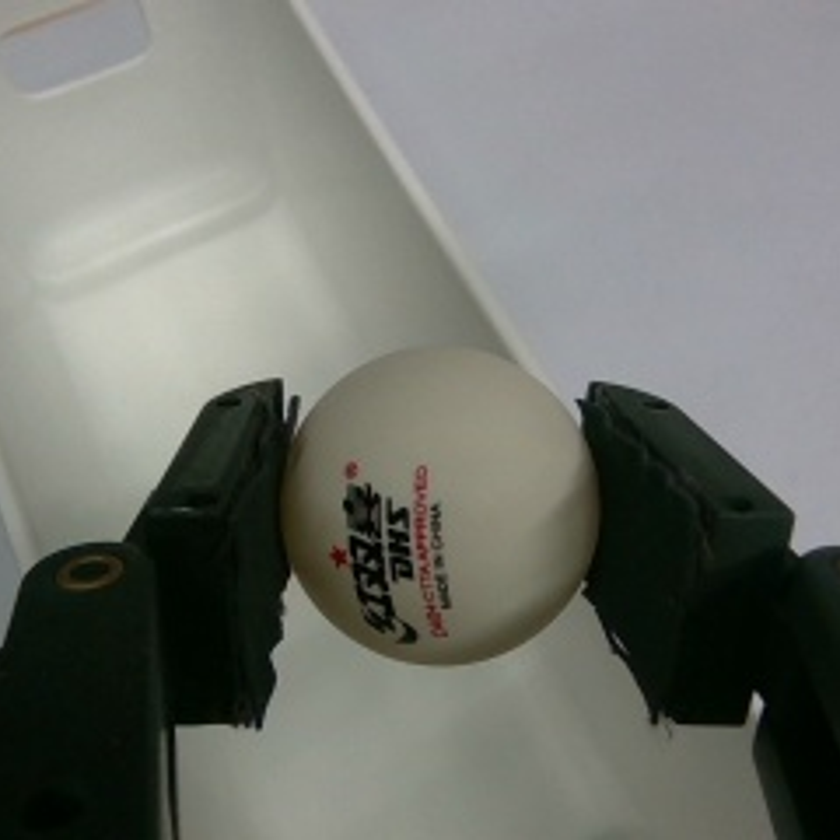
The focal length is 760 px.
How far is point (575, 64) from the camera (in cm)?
28.9
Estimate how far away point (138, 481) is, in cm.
22.8
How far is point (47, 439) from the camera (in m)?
0.23
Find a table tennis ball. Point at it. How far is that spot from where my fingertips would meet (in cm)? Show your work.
Where the fingertips would meet: at (428, 470), depth ≈ 11.4 cm
Table tennis ball: at (439, 484), depth ≈ 8.4 cm
Ahead = object depth - fingertip depth = 8.4 - 11.4 = -3.0 cm
Right of the fingertips ≈ -0.1 cm
Down from the fingertips ≈ 0.0 cm
Total distance = sqrt(ahead^2 + right^2 + down^2) = sqrt((-3.0)^2 + (-0.1)^2 + 0.0^2) = 3.0 cm
